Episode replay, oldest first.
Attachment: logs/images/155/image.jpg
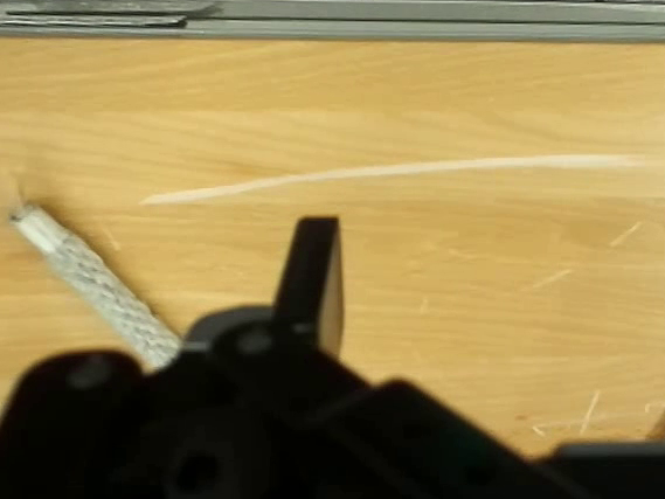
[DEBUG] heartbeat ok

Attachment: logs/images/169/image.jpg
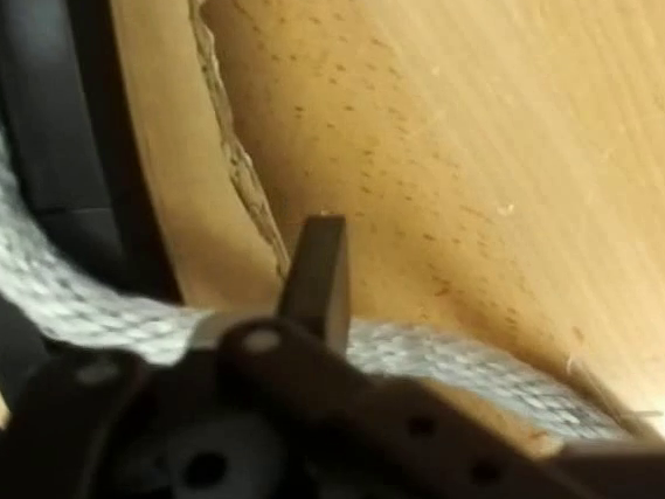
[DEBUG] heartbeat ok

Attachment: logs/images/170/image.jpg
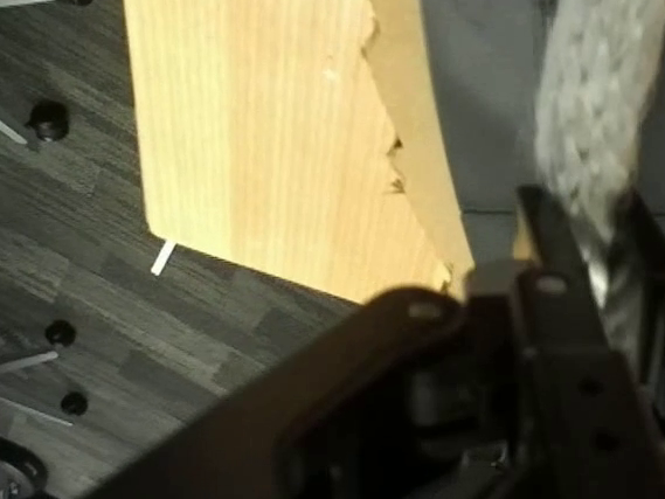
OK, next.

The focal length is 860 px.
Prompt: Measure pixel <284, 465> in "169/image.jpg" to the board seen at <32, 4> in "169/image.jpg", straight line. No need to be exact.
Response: 16 cm

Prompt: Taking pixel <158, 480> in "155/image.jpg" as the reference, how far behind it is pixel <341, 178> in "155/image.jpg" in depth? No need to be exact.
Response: 29 cm

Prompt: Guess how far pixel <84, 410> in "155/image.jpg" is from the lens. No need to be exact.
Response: 10 cm

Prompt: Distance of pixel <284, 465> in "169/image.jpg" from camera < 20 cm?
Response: yes

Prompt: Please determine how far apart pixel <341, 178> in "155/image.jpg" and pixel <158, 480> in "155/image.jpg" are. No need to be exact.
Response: 30 cm

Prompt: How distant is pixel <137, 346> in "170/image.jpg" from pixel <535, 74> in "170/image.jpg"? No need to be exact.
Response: 224 cm

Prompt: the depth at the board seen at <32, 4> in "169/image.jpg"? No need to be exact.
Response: 23 cm

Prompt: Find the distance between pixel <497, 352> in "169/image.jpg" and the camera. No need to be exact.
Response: 30 cm

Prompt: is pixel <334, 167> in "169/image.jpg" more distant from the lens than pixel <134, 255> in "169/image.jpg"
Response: yes

